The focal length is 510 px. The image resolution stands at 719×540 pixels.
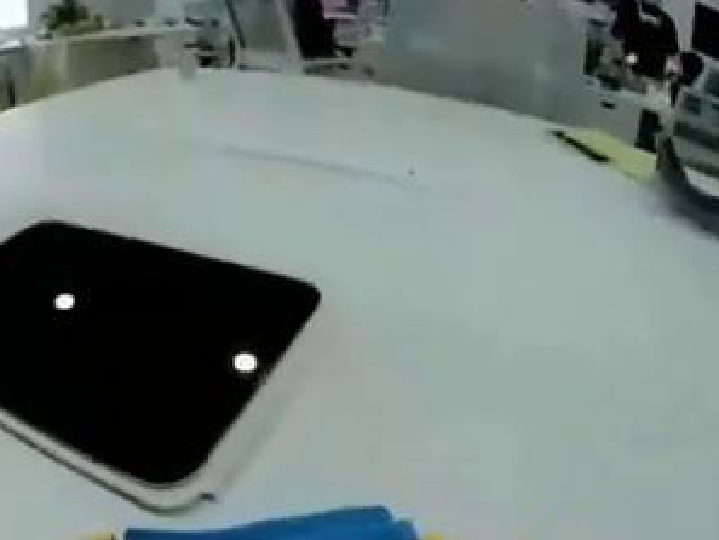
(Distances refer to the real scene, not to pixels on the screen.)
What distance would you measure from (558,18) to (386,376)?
1.065 meters

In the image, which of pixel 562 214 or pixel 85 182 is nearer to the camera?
pixel 85 182

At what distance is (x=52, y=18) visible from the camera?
3336mm

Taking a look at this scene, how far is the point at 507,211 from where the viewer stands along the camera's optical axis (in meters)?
0.462

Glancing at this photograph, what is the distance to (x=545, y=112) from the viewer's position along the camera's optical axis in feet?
3.413

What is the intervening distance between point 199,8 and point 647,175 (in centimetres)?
445.4

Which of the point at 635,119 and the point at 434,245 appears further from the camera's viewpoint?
the point at 635,119

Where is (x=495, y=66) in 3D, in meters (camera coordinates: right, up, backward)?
(0.314, 0.442, -1.041)

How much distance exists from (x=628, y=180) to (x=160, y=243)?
65.3 centimetres

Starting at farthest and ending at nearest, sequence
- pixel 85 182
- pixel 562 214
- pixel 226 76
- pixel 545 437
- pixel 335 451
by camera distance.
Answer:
1. pixel 226 76
2. pixel 562 214
3. pixel 85 182
4. pixel 545 437
5. pixel 335 451

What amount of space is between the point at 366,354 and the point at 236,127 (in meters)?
0.465

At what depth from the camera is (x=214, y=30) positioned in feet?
13.052

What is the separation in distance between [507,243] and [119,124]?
519mm

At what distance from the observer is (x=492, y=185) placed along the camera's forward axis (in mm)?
524

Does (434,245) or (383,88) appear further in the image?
(383,88)

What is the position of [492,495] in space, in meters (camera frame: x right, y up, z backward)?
(0.056, -0.086, -0.184)

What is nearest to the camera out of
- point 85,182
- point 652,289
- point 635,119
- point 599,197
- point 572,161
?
point 652,289

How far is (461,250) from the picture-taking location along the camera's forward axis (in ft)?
1.220

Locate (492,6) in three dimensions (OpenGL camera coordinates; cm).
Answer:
(32.4, 58.2, -101.2)

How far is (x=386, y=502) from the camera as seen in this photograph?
176mm

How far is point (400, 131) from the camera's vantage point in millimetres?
686

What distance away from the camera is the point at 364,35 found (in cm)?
275.2

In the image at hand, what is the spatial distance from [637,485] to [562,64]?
103.5 cm
